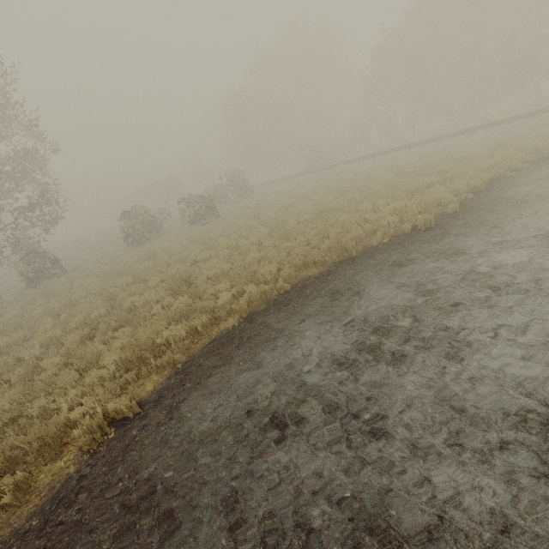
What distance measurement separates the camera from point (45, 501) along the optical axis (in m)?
3.87

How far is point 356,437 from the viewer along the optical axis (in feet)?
11.2

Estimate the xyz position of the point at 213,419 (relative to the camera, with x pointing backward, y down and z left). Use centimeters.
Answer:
(-430, 228, 96)

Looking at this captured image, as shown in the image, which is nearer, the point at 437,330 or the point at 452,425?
the point at 452,425

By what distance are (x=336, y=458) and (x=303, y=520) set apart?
712mm

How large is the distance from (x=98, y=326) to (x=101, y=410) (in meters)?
3.91

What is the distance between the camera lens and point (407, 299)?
18.3ft

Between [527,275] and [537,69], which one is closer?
[527,275]

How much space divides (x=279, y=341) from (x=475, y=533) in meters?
3.71

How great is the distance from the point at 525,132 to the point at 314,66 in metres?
33.3

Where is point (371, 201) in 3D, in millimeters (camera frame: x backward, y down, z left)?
(-10984, -2935, -3896)

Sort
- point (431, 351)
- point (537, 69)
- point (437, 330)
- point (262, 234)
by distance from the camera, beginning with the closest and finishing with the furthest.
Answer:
point (431, 351) → point (437, 330) → point (262, 234) → point (537, 69)

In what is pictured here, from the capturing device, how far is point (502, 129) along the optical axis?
17.0 meters

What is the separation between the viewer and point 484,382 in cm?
357

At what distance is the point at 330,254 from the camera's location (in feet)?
27.7

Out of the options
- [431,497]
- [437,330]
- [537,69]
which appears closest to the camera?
[431,497]

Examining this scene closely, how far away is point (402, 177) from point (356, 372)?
1282 cm

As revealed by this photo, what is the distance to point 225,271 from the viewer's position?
9.06m

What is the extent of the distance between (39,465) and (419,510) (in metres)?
5.35

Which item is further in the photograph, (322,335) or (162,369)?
(162,369)

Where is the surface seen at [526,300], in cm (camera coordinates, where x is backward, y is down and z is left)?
(-461, 44, -423)

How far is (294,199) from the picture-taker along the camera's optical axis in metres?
17.5
